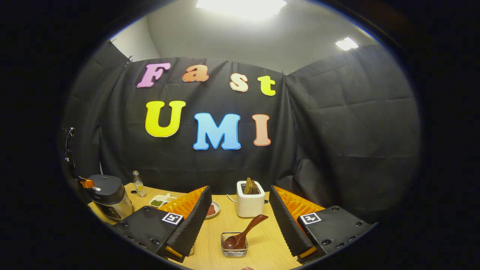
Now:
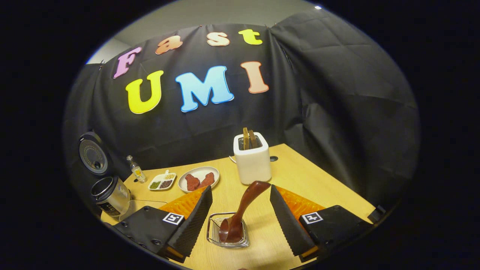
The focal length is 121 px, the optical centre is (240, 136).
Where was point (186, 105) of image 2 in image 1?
[198, 143]
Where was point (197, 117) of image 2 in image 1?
[205, 156]
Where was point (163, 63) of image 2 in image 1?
[187, 94]
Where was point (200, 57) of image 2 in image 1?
[220, 98]
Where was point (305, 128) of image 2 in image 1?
[295, 179]
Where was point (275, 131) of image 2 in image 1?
[268, 179]
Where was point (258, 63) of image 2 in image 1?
[267, 117]
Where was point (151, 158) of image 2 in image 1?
[153, 178]
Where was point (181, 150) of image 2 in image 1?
[183, 180]
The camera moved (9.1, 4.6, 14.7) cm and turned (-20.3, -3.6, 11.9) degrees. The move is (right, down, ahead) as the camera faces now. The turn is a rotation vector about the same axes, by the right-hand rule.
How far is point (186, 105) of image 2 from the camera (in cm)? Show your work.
Match in image 1: (198, 143)
Lens distortion: too large to triangulate
Depth ≈ 74.6 cm
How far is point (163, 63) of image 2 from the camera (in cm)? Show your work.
Match in image 1: (187, 94)
Lens distortion: too large to triangulate
Depth ≈ 60.6 cm
